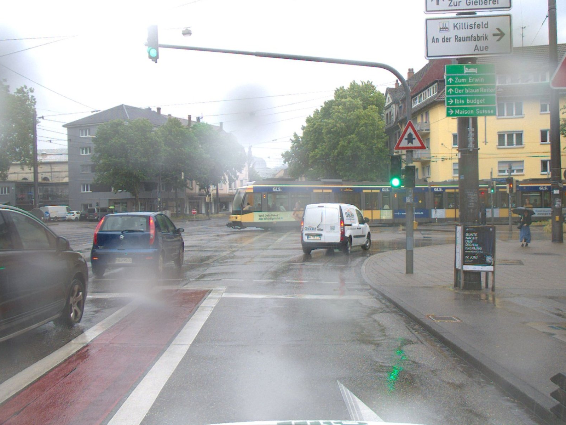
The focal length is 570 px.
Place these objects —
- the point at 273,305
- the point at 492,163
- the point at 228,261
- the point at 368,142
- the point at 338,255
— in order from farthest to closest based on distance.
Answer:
the point at 368,142 > the point at 338,255 > the point at 228,261 > the point at 492,163 > the point at 273,305

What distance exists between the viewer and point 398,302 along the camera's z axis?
9.67 m

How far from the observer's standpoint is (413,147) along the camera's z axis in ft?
48.3

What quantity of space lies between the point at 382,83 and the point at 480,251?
152 inches

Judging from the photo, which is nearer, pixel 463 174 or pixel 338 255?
pixel 463 174

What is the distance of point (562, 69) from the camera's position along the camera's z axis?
3774 millimetres

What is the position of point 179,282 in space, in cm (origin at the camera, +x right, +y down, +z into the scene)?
(-226, 146, 1260)

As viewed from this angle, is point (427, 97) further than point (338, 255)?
No

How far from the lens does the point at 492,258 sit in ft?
37.7

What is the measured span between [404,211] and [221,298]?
3557cm

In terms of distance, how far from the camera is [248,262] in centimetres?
1727

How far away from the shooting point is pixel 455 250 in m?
11.6

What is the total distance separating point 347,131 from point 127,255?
52119mm

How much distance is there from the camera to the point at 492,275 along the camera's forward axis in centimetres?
1156

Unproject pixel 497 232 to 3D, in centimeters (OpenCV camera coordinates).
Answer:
(434, 39, 1151)

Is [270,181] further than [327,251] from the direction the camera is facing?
Yes

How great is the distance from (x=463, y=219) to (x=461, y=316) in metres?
3.89

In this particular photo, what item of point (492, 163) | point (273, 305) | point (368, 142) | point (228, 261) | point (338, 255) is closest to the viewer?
point (273, 305)

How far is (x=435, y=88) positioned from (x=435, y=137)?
37.2 inches

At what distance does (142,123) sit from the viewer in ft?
261

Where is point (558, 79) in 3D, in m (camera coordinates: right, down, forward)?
(1.83, -0.84, 3.77)

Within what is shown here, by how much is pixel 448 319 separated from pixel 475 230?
4130mm

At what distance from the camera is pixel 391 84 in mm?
11990
